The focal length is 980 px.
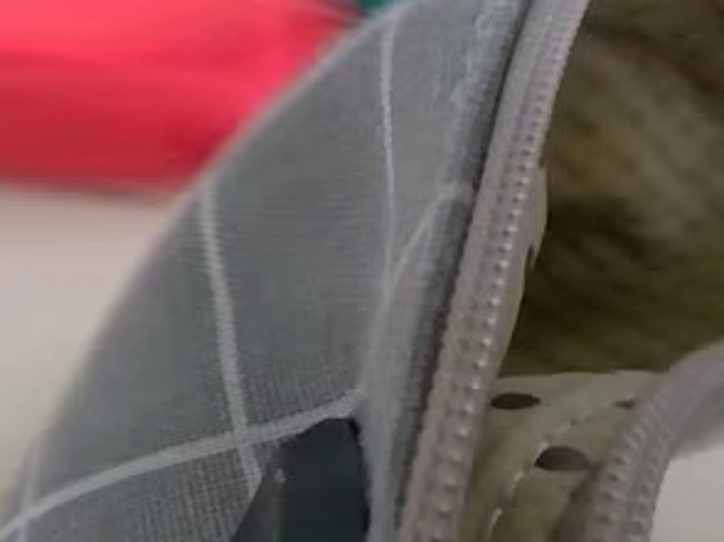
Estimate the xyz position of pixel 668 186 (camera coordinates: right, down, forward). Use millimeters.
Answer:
(48, -13, 158)

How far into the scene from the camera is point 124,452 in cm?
11.0

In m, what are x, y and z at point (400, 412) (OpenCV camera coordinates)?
(0.003, 0.010, 0.070)

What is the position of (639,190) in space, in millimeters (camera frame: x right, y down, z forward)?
(43, -12, 157)

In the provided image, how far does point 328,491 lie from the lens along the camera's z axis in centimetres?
6.9

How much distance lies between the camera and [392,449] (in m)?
0.07

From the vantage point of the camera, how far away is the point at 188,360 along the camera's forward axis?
0.11 m

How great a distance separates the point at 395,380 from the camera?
0.238 feet

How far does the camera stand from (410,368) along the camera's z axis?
0.07 m

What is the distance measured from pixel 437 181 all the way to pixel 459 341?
0.02 m

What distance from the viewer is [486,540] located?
0.217ft

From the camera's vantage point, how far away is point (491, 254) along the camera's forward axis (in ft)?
0.25

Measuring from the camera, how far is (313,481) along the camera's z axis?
70 mm

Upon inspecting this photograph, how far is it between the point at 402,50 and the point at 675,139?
0.206 ft

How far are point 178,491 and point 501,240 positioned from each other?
4.9 centimetres
